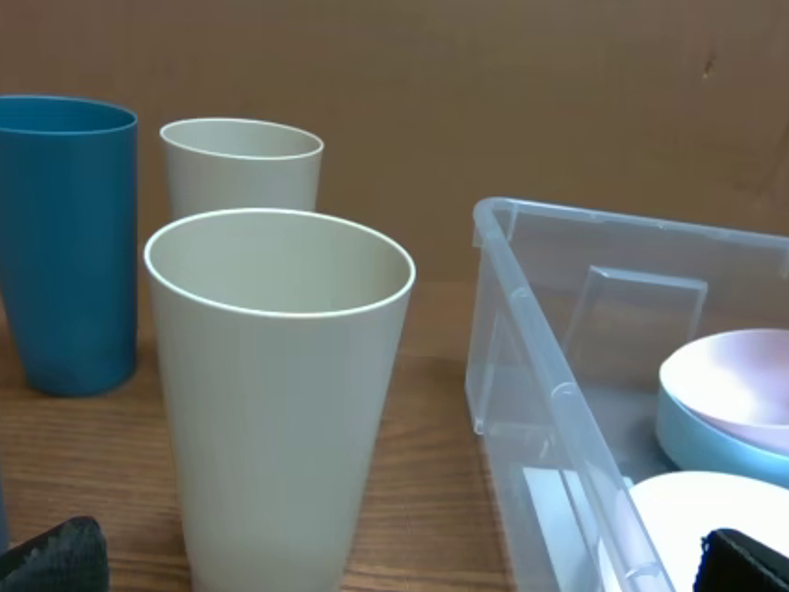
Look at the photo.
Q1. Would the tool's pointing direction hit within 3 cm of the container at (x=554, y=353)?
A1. No.

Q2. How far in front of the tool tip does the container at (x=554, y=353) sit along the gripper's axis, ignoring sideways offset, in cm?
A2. 14.1 cm.

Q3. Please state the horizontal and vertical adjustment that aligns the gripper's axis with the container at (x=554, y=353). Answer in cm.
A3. 5.9 cm right, 3.9 cm down.

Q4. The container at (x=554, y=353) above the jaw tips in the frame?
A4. Yes.

